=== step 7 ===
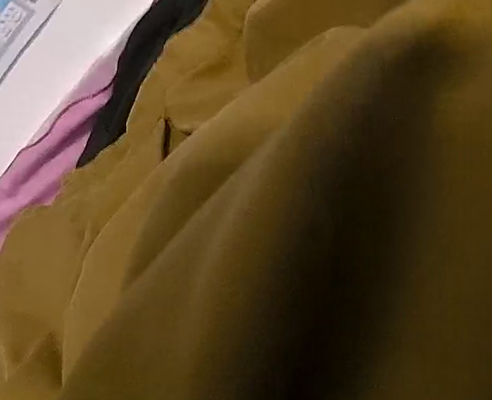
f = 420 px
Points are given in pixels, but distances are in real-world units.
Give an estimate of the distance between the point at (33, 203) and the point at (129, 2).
0.252 meters

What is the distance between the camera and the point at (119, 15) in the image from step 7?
0.376 meters

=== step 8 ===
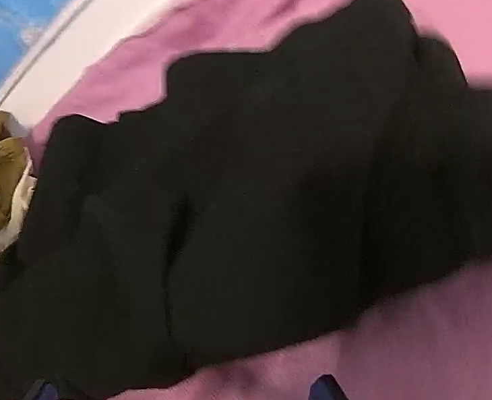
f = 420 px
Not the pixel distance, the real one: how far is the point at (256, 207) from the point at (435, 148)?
0.065 meters

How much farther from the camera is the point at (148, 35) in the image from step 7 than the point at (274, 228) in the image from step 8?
0.220 meters

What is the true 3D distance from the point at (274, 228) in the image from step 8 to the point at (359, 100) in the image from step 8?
0.053 meters

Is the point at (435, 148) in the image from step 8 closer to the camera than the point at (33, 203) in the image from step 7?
yes

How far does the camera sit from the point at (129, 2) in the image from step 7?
0.370 meters

